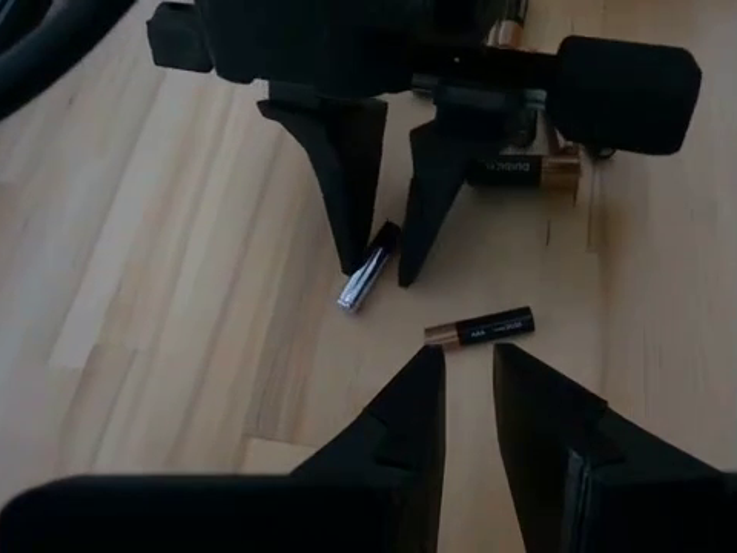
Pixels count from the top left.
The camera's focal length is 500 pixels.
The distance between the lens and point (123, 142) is 307 millimetres.
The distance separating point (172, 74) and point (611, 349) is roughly 296 millimetres.
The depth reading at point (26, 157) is 328 millimetres.
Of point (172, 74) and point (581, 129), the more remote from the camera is point (172, 74).
